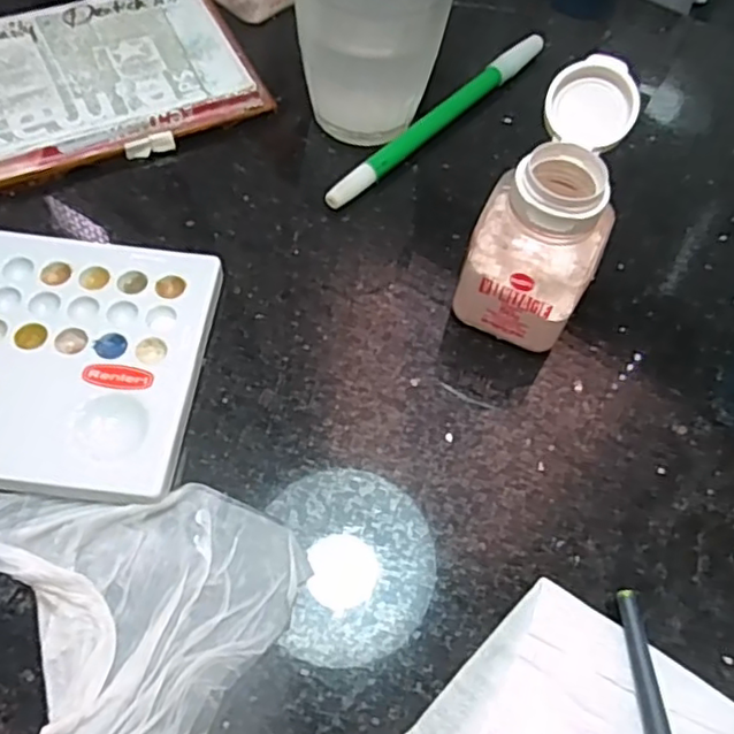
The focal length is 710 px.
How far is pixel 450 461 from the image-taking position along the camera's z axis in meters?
0.240

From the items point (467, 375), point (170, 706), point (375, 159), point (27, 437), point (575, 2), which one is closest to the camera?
point (170, 706)

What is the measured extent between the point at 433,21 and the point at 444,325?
0.115 m

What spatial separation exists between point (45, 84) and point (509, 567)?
264 mm

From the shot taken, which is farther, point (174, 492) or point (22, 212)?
point (22, 212)

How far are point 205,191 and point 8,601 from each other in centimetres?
16.8

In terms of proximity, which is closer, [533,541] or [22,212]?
[533,541]

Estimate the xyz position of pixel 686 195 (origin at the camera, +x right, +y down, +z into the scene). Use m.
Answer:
(0.139, -0.075, 0.310)

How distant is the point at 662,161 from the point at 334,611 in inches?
9.52

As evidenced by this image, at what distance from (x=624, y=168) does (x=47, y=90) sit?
24.8 centimetres

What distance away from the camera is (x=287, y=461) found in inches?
9.30

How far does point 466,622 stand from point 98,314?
6.27 inches

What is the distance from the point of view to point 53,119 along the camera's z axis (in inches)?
11.29

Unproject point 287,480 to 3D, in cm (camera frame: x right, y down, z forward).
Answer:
(-2.6, 3.7, 23.3)

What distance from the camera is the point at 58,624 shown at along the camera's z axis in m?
0.204

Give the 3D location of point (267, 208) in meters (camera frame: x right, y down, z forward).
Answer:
(-0.040, -0.064, 0.290)

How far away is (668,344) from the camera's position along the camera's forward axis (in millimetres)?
270

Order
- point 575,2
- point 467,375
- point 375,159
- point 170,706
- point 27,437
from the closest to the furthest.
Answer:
point 170,706, point 27,437, point 467,375, point 375,159, point 575,2

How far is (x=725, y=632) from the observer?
218mm

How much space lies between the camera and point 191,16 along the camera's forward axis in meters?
0.325

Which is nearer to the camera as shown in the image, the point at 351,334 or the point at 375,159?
the point at 351,334

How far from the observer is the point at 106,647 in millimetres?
203

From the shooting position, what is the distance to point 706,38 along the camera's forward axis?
37.8 centimetres
